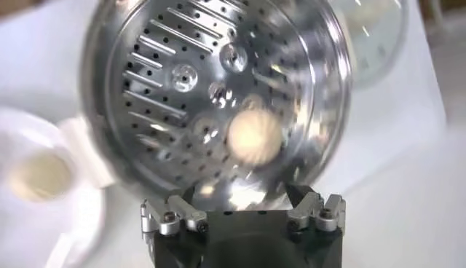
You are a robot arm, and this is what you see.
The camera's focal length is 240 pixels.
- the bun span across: 0.07 m.
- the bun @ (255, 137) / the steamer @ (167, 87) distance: 0.13 m.
